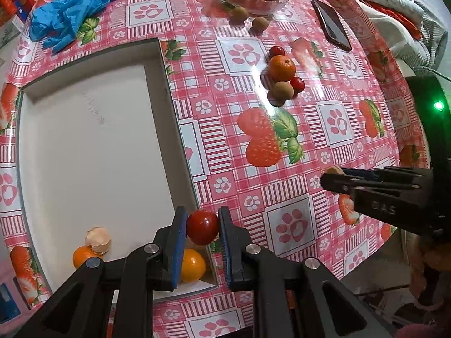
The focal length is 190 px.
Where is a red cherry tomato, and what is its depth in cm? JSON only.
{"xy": [201, 222], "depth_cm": 11.2}
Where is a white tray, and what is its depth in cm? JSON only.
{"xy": [101, 155], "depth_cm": 20.2}
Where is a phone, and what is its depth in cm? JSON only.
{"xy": [332, 27], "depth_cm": 28.1}
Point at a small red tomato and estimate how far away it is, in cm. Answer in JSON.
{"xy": [275, 51], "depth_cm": 23.4}
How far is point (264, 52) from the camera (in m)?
0.250
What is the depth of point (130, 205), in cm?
20.0
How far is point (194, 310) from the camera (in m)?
0.192
